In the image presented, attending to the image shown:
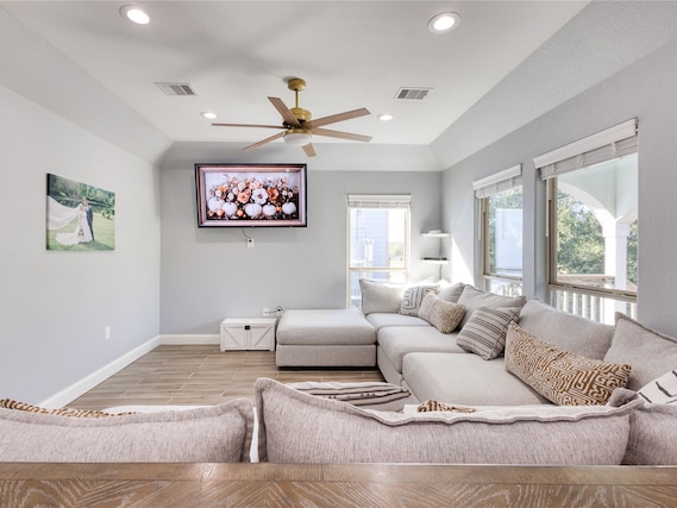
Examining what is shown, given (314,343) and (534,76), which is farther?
(314,343)

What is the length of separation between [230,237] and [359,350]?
2.36 m

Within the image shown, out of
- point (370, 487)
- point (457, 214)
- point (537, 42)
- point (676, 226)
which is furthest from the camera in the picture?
point (457, 214)

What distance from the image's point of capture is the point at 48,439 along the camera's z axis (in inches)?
26.2

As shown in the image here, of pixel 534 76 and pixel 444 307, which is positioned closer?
pixel 534 76

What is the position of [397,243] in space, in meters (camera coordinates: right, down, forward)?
(0.86, -0.16, 4.91)

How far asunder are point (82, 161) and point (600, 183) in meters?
4.20

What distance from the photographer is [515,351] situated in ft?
6.93

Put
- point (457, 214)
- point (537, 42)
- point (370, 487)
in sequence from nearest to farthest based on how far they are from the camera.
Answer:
point (370, 487), point (537, 42), point (457, 214)

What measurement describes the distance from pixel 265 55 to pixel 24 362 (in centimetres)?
277

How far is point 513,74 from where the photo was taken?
258cm

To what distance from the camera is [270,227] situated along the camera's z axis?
4.57 meters

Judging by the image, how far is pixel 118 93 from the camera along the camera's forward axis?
2.77 meters

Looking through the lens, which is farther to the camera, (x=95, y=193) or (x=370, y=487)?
(x=95, y=193)

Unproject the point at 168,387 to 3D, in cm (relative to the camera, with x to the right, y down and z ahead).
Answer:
(-163, 127, 309)

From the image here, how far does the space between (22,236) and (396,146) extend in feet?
13.0

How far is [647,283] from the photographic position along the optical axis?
77.6 inches

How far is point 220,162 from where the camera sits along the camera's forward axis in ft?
14.4

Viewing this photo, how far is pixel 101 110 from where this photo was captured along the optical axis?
9.25 ft

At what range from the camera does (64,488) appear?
551 millimetres

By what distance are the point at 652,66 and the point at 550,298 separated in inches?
67.6

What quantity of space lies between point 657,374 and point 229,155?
4.38 metres

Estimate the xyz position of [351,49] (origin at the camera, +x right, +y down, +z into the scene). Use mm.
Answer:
(82, -1370, 2227)
